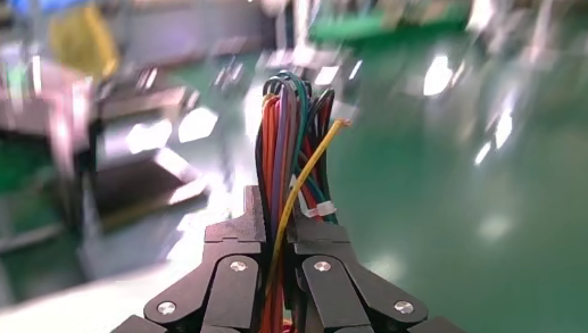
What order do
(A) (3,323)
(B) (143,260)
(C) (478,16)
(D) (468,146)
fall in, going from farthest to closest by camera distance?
(C) (478,16), (D) (468,146), (B) (143,260), (A) (3,323)

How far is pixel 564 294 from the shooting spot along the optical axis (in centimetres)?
182.8

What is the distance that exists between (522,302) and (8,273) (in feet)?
6.885

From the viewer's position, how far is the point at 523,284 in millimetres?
1887

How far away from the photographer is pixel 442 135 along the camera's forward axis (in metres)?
3.262

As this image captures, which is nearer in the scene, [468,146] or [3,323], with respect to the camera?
[3,323]

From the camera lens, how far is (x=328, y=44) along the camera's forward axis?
5666mm

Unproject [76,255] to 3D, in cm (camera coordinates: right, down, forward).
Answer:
(-101.5, 41.4, 219.8)

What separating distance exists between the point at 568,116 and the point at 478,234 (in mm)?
1693

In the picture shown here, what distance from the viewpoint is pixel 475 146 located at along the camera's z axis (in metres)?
3.079

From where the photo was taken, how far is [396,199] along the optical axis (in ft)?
8.291

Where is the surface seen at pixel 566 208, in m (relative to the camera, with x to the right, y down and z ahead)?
(1.220, 0.195, 2.372)

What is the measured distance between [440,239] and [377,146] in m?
1.090

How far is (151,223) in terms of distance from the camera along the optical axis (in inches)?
67.94

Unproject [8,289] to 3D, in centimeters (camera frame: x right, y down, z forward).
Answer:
(-122.7, 52.7, 197.6)

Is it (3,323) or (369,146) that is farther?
(369,146)

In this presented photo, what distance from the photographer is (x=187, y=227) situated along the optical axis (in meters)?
1.696

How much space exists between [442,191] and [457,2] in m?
3.474

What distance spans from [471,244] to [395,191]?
55.9 centimetres

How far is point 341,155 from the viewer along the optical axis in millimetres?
3086

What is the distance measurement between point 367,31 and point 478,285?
13.538 ft

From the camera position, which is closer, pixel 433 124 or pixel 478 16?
pixel 433 124

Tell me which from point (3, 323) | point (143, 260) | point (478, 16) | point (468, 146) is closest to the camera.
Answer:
point (3, 323)
